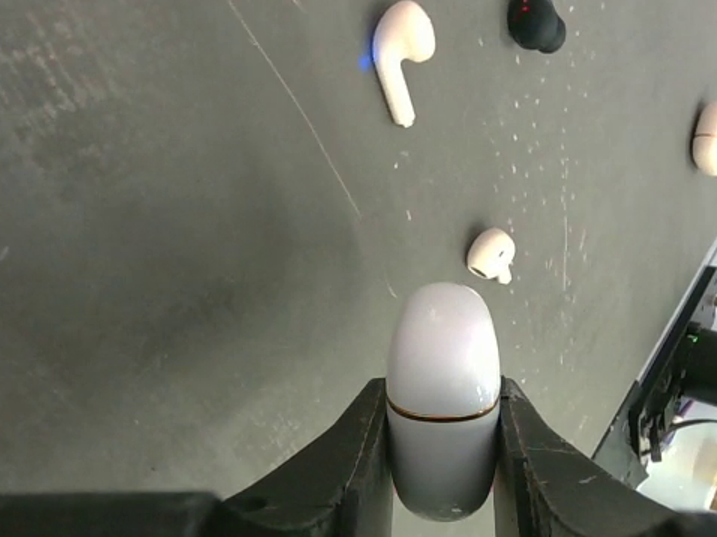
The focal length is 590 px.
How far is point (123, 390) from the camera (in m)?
0.12
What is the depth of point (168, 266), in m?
0.12
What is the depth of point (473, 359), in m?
0.11
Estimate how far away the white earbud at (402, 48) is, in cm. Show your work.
Actual size ≈ 2.5 cm
Edge pixels: (387, 101), (416, 3)
Size in the image = √((416 − 387)² + (101 − 3)²) = 102 px
Distance from the camera = focal length × actual size ÷ size in the image = 590 × 2.5 ÷ 102 = 14.5 cm
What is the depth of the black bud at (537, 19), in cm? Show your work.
Actual size ≈ 1.7 cm
Edge pixels: (510, 34), (555, 10)
Size in the image = √((555 − 510)² + (34 − 10)²) = 51 px
Distance from the camera = focal length × actual size ÷ size in the image = 590 × 1.7 ÷ 51 = 19.7 cm
